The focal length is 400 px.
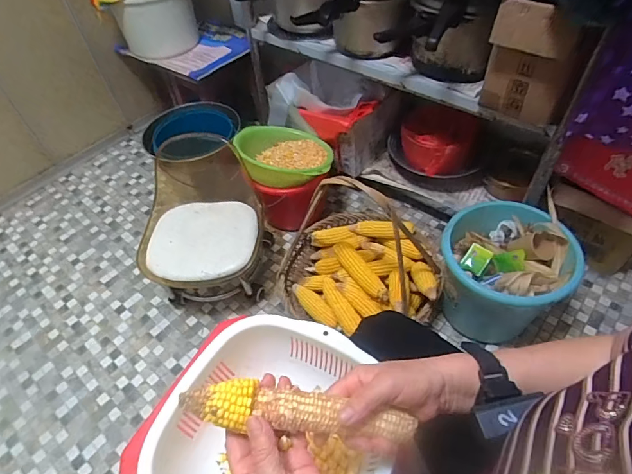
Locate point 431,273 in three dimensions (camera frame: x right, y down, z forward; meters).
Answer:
(0.291, 0.091, 1.012)

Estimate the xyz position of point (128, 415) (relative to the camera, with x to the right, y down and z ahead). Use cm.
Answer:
(-47.3, 45.1, 102.0)

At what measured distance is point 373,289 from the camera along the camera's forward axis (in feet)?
3.346

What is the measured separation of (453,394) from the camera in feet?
1.309

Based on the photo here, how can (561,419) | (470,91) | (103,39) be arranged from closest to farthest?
1. (561,419)
2. (470,91)
3. (103,39)

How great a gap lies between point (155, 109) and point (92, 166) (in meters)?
0.344

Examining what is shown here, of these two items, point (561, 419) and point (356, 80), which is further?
point (356, 80)

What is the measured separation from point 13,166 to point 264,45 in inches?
42.02

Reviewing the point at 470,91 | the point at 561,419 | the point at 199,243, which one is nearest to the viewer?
the point at 561,419

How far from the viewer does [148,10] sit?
135.1 cm

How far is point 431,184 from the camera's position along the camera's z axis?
4.112ft

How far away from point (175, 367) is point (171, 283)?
23.8 centimetres

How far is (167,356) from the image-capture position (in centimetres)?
111.1

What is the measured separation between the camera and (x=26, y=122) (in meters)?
1.491

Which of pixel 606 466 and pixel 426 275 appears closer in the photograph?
pixel 606 466

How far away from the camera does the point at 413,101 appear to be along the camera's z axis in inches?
45.00

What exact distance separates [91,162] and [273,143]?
81.8 cm

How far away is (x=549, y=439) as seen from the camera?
11.48 inches

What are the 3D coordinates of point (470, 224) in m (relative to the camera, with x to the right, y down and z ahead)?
(0.399, -0.032, 1.042)

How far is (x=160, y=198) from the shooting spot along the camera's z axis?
1481 mm

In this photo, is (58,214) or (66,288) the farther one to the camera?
(58,214)

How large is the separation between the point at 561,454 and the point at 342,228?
0.935 meters

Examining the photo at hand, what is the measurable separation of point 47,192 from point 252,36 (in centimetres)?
97.6
